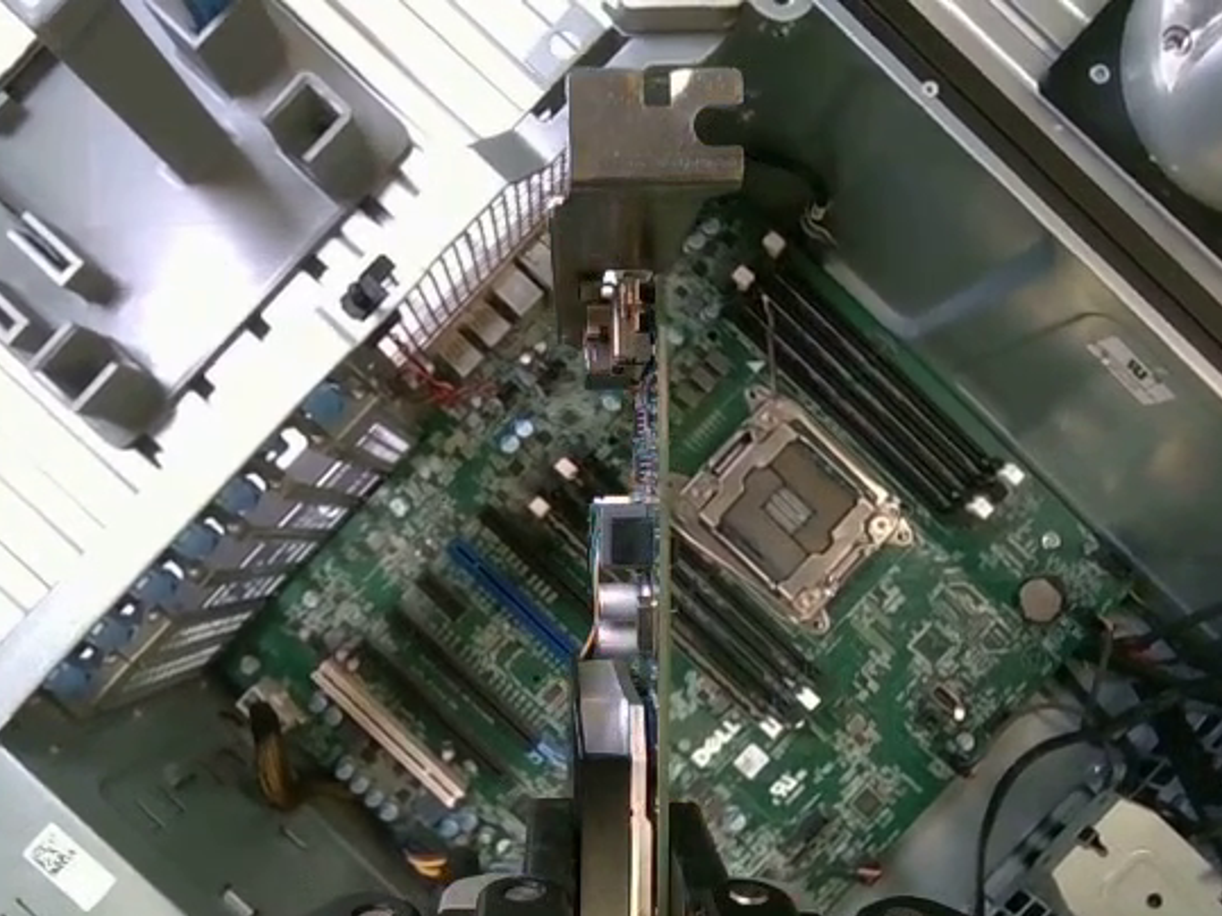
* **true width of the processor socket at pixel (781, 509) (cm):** 8.2
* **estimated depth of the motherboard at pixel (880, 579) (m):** 0.408
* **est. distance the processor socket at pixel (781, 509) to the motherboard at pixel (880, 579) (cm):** 5.6
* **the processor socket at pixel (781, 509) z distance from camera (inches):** 16.0
